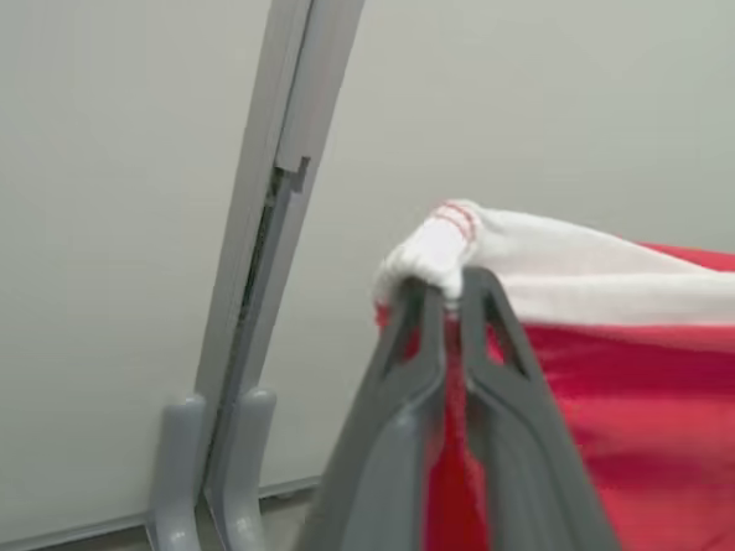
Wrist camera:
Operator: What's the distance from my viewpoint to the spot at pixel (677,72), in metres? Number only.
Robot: 0.660
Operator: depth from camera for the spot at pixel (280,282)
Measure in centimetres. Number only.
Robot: 59.9
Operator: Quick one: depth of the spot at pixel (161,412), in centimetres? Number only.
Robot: 62.1
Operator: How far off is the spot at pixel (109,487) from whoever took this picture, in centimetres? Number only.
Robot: 63.9
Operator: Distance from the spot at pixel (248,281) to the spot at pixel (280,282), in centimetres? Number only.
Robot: 2.9
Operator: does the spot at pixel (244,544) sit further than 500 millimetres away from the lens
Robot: yes
